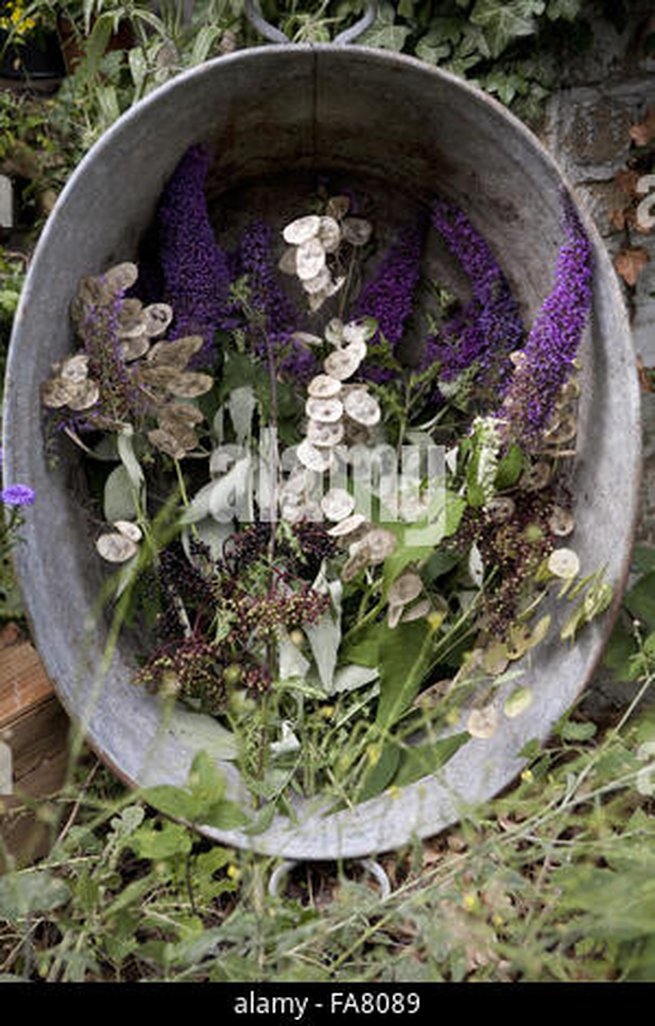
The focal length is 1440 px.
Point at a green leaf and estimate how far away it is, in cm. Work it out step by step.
Location: (402, 669)
Edge pixels: (383, 730), (415, 621)
Apparent size = √((415 - 383)² + (730 - 621)²) = 114 px
Real size ≈ 10.8 cm
Depth = focal length × real size / apparent size = 1440 × 10.8 / 114 = 136.4 cm
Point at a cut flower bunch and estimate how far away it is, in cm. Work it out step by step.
Location: (330, 481)
Edge pixels: (199, 147), (409, 782)
Apparent size = √((409 - 199)² + (782 - 147)²) = 669 px
Real size ≈ 64.5 cm
Depth = focal length × real size / apparent size = 1440 × 64.5 / 669 = 138.8 cm
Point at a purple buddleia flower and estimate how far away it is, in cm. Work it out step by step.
Location: (551, 337)
Edge pixels: (522, 442), (568, 197)
Apparent size = √((568 - 522)² + (442 - 197)²) = 249 px
Real size ≈ 22.2 cm
Depth = focal length × real size / apparent size = 1440 × 22.2 / 249 = 128.4 cm
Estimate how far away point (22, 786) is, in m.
1.392
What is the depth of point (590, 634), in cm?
130.7
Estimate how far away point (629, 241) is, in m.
1.500
